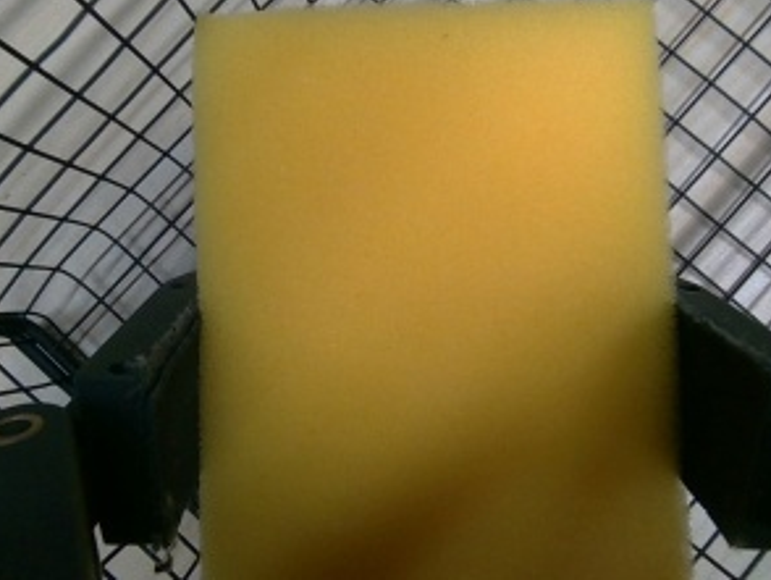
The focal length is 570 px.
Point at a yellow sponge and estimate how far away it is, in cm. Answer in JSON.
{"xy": [434, 276], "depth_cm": 8.0}
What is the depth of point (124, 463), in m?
0.067
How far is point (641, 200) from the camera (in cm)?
8.1
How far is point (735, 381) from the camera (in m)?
0.072
